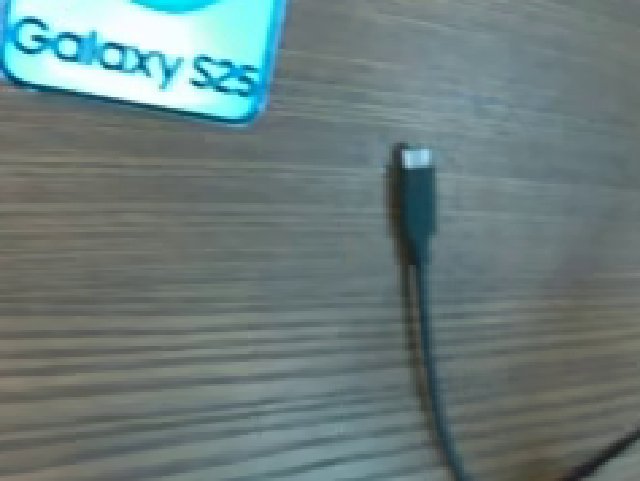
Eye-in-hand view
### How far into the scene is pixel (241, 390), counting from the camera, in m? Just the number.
0.278

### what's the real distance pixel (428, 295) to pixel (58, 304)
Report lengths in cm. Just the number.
12.3

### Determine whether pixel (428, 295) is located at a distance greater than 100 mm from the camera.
yes

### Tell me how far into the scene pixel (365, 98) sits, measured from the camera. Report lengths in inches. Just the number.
10.8

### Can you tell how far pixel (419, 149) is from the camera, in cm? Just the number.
28.4

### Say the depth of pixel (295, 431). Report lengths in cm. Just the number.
29.2

